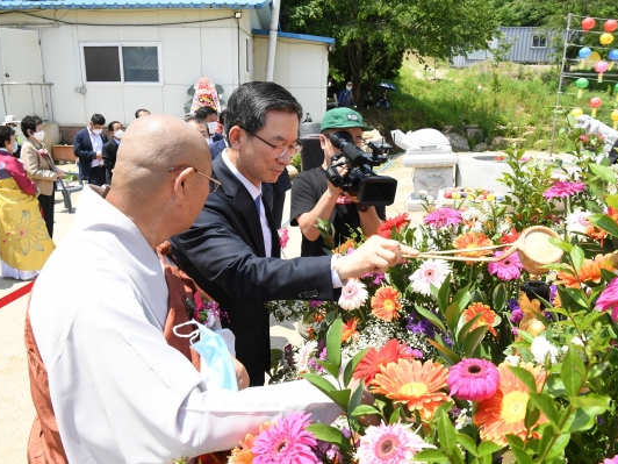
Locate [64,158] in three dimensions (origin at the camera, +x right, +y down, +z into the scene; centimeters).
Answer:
(-548, -164, 1239)

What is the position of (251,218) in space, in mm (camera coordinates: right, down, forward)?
(-196, -47, 1877)

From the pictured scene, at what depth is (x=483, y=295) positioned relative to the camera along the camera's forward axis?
64.6 inches

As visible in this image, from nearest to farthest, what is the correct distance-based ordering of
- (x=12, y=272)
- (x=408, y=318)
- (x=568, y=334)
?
(x=568, y=334)
(x=408, y=318)
(x=12, y=272)

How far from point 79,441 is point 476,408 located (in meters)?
0.72

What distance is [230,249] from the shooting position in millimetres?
1609

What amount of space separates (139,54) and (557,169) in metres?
11.6

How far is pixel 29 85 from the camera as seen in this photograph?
1207 cm

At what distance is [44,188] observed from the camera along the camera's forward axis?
20.1 ft

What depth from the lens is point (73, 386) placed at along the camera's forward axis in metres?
0.98

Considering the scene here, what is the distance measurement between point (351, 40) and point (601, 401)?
1903 centimetres

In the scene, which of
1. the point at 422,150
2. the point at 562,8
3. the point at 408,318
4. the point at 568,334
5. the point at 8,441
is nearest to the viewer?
the point at 568,334

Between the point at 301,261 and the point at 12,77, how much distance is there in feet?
40.7

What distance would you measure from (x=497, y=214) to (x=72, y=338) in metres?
1.63

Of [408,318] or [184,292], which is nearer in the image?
[184,292]

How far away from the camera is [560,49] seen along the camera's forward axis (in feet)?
82.3

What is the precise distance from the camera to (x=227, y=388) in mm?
1149

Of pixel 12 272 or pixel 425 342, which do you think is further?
pixel 12 272

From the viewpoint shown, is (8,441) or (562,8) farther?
(562,8)

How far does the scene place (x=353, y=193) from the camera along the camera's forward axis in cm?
218

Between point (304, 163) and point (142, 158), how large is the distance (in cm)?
260

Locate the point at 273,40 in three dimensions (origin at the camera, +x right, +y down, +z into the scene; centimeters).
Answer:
(-85, -458, 1317)

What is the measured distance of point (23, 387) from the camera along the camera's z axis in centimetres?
363
